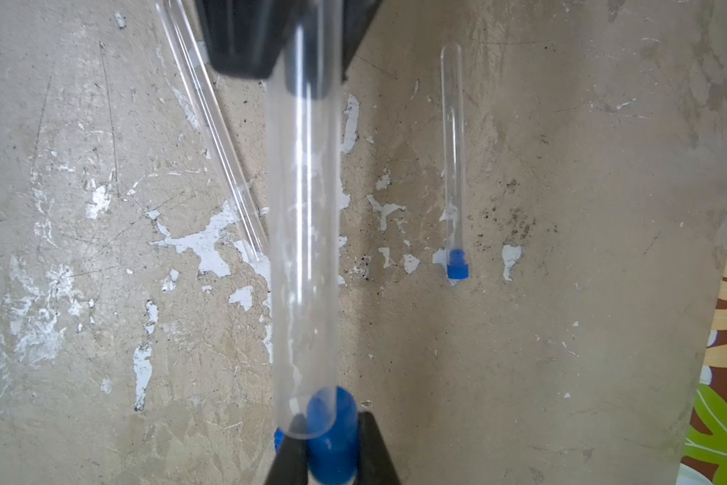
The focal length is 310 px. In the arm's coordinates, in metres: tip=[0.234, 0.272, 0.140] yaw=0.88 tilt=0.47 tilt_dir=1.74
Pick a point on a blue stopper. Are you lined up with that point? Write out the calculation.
Blue stopper: at (332, 454)
Going straight down, the gripper lands at: (329, 432)
Offset right in the image ≈ -0.004 m
Offset up in the image ≈ 0.005 m, ignoring height (the point only appears below the landing spot because of the viewpoint)
Image right, in the arm's axes = (cos(yaw), sin(yaw)) = (cos(0.88), sin(0.88)) = (0.637, 0.771)
Image up, in the arm's axes = (-sin(yaw), cos(yaw)) = (-0.771, 0.637)
Move = offset right × image right + offset up × image up = -0.004 × (0.637, 0.771) + 0.005 × (-0.771, 0.637) = (-0.006, 0.000) m
New position = tip + move = (0.234, 0.272) + (-0.006, 0.000) = (0.228, 0.272) m
Length of the move = √((-0.006)² + 0.000²) = 0.006 m
Lined up (within 0.02 m)? 0.006 < 0.02, so yes
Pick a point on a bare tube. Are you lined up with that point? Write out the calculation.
Bare tube: at (215, 122)
Going straight down, the gripper lands at: (329, 432)
Offset right in the image ≈ -0.033 m
Offset up in the image ≈ 0.114 m
Image right, in the arm's axes = (cos(yaw), sin(yaw)) = (cos(0.88), sin(0.88)) = (0.637, 0.771)
Image up, in the arm's axes = (-sin(yaw), cos(yaw)) = (-0.771, 0.637)
Move = offset right × image right + offset up × image up = -0.033 × (0.637, 0.771) + 0.114 × (-0.771, 0.637) = (-0.109, 0.047) m
New position = tip + move = (0.234, 0.272) + (-0.109, 0.047) = (0.125, 0.319) m
Length of the move = √((-0.109)² + 0.047²) = 0.119 m
Lined up (within 0.02 m)? 0.119 ≥ 0.02, so no
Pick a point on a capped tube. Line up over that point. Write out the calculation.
Capped tube: at (452, 147)
Going straight down, the gripper lands at: (329, 432)
Offset right in the image ≈ 0.137 m
Offset up in the image ≈ 0.111 m
Image right, in the arm's axes = (cos(yaw), sin(yaw)) = (cos(0.88), sin(0.88)) = (0.637, 0.771)
Image up, in the arm's axes = (-sin(yaw), cos(yaw)) = (-0.771, 0.637)
Move = offset right × image right + offset up × image up = 0.137 × (0.637, 0.771) + 0.111 × (-0.771, 0.637) = (0.002, 0.176) m
New position = tip + move = (0.234, 0.272) + (0.002, 0.176) = (0.236, 0.448) m
Length of the move = √(0.002² + 0.176²) = 0.176 m
Lined up to begin with (within 0.02 m)? 0.176 ≥ 0.02, so no
